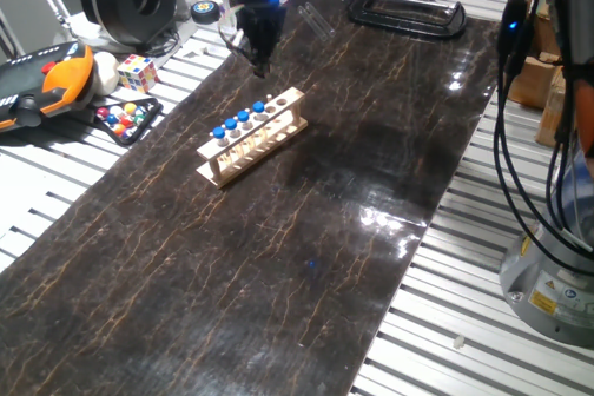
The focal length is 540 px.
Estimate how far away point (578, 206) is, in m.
0.668
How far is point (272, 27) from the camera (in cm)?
84.7
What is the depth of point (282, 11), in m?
0.863
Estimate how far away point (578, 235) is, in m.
0.661
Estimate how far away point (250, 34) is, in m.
0.813
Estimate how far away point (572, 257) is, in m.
0.669
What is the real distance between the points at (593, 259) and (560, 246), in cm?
4.1
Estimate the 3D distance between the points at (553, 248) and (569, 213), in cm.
4.9
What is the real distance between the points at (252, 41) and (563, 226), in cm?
52.9
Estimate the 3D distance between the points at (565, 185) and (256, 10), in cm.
48.6
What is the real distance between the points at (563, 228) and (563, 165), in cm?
8.6
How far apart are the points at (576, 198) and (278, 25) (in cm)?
51.8
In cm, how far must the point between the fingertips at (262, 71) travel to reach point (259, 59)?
4.6
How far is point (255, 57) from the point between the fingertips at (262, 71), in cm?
6.2
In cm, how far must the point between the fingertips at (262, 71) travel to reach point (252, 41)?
6.9
